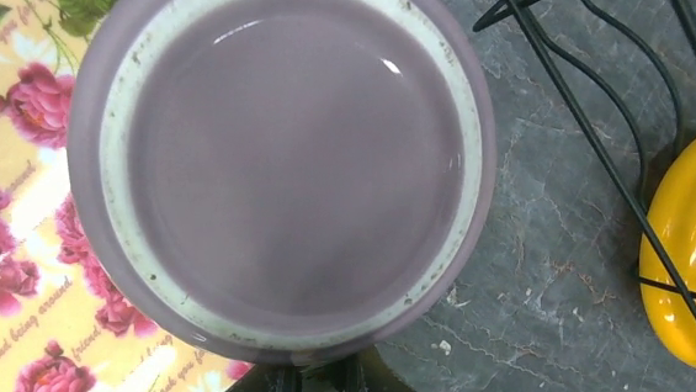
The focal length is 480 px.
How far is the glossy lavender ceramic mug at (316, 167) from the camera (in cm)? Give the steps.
Physical size: about 7.7 cm
Endpoints: (69, 167), (495, 167)
Size in pixels = 495 - 69 = 426 px
Distance from the camera = focal length * physical size / size in pixels = 480 * 7.7 / 426 = 8.7 cm
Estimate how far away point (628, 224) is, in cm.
24.8
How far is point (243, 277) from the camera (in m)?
0.090
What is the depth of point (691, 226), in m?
0.204
